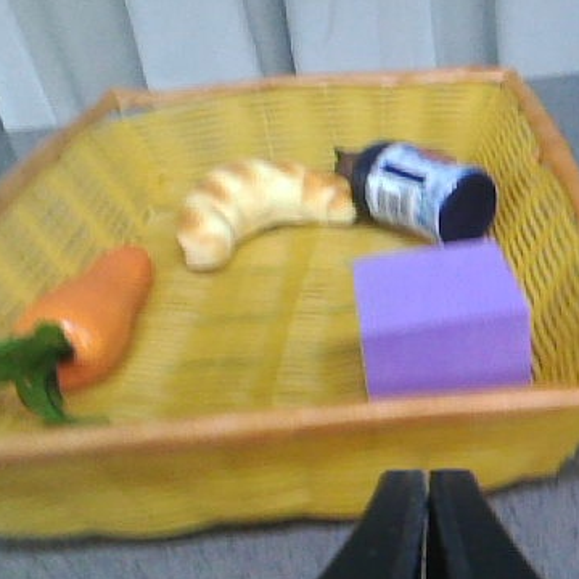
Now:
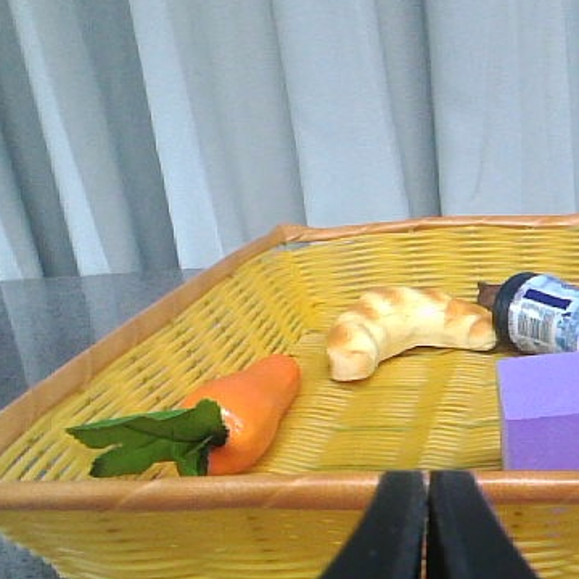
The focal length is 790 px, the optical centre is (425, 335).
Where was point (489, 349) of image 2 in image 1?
[350, 223]
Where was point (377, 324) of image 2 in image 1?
[230, 205]
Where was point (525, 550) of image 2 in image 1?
[382, 458]
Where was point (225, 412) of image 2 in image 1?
[70, 328]
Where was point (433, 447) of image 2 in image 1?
[297, 337]
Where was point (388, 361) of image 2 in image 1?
[245, 243]
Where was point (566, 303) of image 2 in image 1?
[424, 177]
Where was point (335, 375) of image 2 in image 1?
[189, 263]
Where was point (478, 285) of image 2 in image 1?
[335, 151]
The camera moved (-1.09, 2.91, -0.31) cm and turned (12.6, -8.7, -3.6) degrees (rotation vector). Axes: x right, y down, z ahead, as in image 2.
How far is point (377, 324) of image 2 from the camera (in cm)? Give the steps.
In image 1: (230, 205)
Lens distortion: small
Without the rotation = (230, 205) rotated by (-12.6, 8.7, 3.6) degrees = (358, 373)
Parallax in y = 373 - 324 = 49 px
Pixels from centre = 373 - 335 = 38 px
Depth = (focal length * move down - pixels from centre * move ahead) / parallax = (790 * 2.91 - 38 * (-0.31)) / 49 = (2298.9 - (-11.78)) / 49 = 2310.68 / 49 = 47.2 cm
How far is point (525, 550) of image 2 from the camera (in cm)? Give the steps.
In image 1: (382, 458)
Lens distortion: small
Without the rotation = (382, 458) rotated by (-12.6, 8.7, 3.6) degrees = (490, 647)
Parallax in y = 647 - 550 = 97 px
Pixels from centre = 647 - 335 = 312 px
Depth = (focal length * move down - pixels from centre * move ahead) / parallax = (790 * 2.91 - 312 * (-0.31)) / 97 = (2298.9 - (-96.72)) / 97 = 2395.62 / 97 = 24.7 cm
